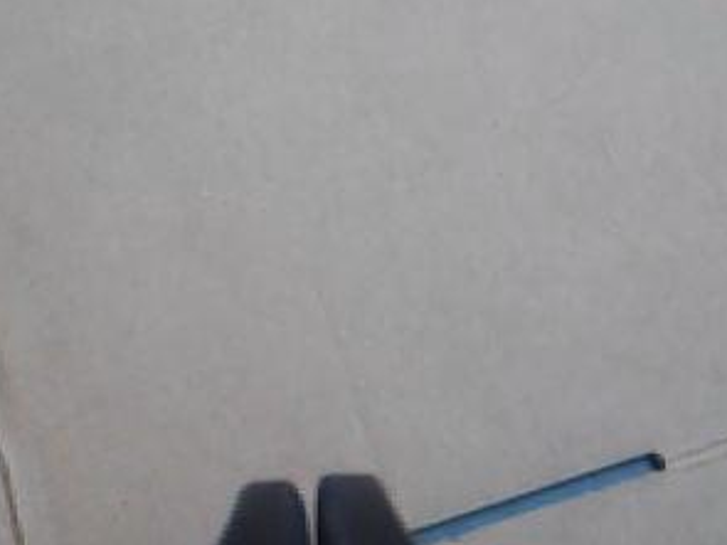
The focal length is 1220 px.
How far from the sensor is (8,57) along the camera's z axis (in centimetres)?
24.4

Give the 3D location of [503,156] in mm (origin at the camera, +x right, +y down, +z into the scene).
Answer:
(27, -23, 238)

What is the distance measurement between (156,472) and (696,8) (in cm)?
14.5

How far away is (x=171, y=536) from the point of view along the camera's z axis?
0.686 feet

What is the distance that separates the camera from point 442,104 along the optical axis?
0.241m

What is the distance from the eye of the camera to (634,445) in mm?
219

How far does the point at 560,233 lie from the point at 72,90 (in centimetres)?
10.0

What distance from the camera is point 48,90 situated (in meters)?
0.241

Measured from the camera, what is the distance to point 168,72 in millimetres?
243

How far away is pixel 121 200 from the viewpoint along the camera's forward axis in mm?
232

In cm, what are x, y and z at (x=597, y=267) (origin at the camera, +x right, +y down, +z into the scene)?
(4.3, -0.1, 22.9)

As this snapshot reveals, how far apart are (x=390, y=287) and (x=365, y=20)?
5.9cm

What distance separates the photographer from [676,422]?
0.717ft

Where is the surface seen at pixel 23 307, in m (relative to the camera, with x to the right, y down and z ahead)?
(-0.063, 0.006, 0.224)

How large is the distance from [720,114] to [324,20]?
8.0cm

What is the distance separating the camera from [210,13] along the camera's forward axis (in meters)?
0.249

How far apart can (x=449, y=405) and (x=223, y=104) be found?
75mm

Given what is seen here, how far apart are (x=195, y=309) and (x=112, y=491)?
3.6cm
